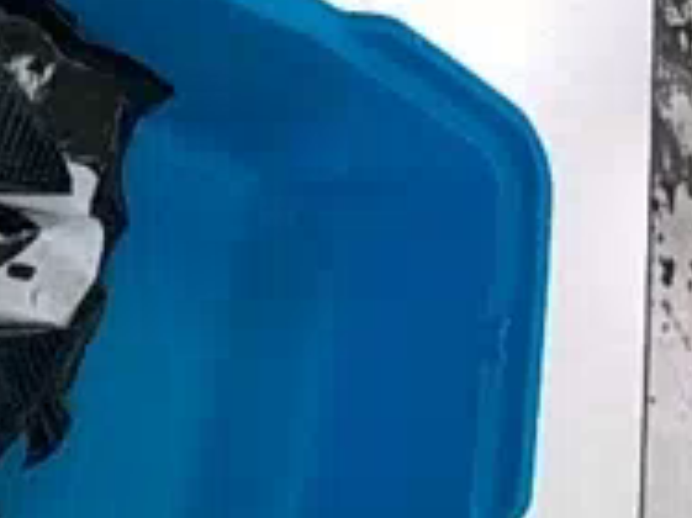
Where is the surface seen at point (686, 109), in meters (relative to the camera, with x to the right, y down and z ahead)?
(0.884, -0.391, 2.112)

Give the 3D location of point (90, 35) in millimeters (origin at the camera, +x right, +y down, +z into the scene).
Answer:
(-65, -57, 201)

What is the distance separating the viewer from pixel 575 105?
0.40 metres

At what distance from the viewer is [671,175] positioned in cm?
200.1

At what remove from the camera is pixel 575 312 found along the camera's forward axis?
1.208 feet

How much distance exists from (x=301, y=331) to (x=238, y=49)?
0.10 metres

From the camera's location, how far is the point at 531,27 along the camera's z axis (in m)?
0.39

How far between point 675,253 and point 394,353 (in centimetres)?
186.0

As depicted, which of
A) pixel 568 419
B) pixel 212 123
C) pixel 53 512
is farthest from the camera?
pixel 568 419

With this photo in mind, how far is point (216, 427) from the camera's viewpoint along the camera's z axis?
241 millimetres

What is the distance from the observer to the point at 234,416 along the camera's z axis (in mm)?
244

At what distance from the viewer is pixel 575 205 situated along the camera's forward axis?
15.16 inches

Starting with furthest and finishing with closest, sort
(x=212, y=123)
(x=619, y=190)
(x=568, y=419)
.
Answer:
1. (x=619, y=190)
2. (x=568, y=419)
3. (x=212, y=123)

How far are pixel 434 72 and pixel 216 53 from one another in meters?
0.06

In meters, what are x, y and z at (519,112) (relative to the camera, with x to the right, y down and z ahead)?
(0.052, -0.044, 0.243)

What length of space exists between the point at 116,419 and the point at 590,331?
232mm

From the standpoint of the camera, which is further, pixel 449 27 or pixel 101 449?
pixel 449 27

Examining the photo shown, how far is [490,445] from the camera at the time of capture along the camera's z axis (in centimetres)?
22.4

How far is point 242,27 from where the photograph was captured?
7.86 inches

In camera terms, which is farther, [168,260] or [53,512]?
[168,260]

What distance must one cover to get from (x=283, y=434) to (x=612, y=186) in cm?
23.9

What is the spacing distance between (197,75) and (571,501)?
23.9cm

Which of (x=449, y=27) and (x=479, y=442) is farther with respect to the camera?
(x=449, y=27)
